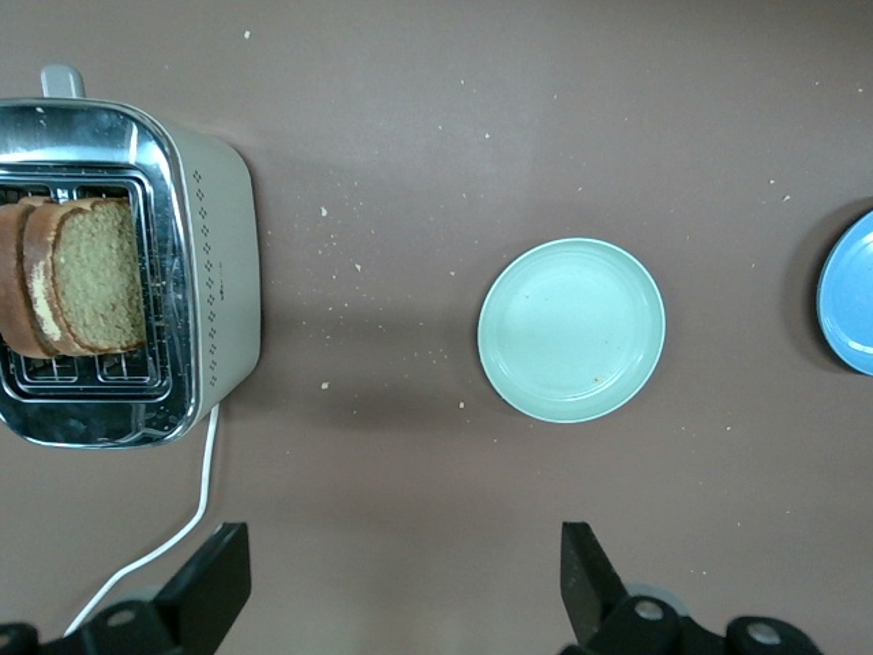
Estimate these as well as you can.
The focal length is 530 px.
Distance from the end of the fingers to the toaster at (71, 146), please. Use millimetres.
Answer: 351 millimetres
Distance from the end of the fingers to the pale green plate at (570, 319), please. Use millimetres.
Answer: 439 millimetres
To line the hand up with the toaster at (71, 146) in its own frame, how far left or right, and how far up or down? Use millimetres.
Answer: 235 millimetres to the left and 169 millimetres up
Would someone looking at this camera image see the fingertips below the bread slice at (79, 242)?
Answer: yes
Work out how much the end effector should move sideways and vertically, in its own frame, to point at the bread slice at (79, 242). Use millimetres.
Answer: 224 millimetres to the left and 105 millimetres up
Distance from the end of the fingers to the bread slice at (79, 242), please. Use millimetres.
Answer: 308 millimetres
